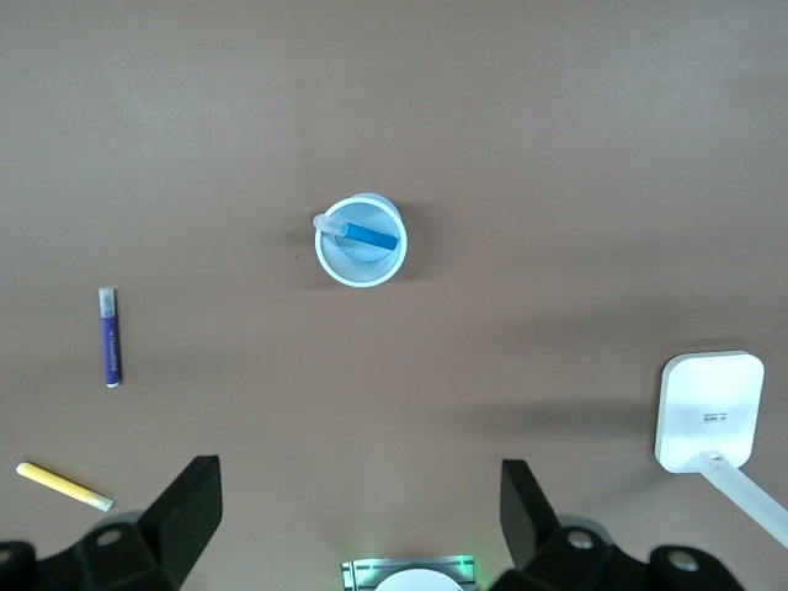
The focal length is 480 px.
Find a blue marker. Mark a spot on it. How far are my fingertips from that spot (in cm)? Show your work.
Where the fingertips would meet: at (365, 470), depth ≈ 16.4 cm
Blue marker: at (105, 294), depth ≈ 58.1 cm
Ahead = object depth − fingertip depth = 58.1 − 16.4 = 41.7 cm
Right of the fingertips ≈ -34.8 cm
Down from the fingertips ≈ -6.3 cm
Straight-line distance = √(ahead² + right² + down²) = √(41.7² + (-34.8)² + (-6.3)²) = 54.7 cm
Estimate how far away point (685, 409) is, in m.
0.60
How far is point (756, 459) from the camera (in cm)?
64.0
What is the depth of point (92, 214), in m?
0.56
